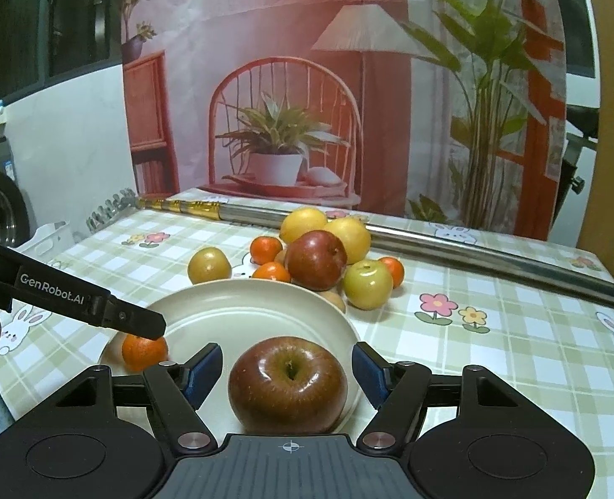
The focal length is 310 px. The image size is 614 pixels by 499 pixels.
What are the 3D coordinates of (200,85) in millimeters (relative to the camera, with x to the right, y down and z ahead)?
(-279, -451, 737)

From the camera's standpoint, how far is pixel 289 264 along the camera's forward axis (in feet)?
1.032

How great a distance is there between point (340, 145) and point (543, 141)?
0.495 metres

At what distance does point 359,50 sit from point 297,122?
0.235m

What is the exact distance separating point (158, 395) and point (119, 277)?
1.135 ft

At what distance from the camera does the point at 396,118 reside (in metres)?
0.650

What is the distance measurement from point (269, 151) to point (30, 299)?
730 millimetres

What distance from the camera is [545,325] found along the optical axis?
255 mm

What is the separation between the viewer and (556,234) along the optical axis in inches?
32.68

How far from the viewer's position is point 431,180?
68.3 centimetres

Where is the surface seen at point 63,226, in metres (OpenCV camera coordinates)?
(-0.993, -0.117, 1.009)

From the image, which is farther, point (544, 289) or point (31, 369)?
point (544, 289)

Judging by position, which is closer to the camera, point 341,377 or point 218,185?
point 341,377

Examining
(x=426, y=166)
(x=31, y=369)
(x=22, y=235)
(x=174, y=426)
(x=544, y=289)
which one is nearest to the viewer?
(x=174, y=426)

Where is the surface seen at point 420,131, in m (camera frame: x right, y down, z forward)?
(0.257, -0.269, 0.643)

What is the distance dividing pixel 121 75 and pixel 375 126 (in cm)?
114.1

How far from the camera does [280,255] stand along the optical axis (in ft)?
1.171

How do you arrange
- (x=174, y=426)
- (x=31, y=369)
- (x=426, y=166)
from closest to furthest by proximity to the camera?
(x=174, y=426) < (x=31, y=369) < (x=426, y=166)

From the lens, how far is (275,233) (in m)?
0.463

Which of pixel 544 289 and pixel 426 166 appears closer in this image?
pixel 544 289

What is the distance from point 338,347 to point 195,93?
79.4 cm

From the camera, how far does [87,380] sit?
70 mm

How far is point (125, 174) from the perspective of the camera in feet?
4.025
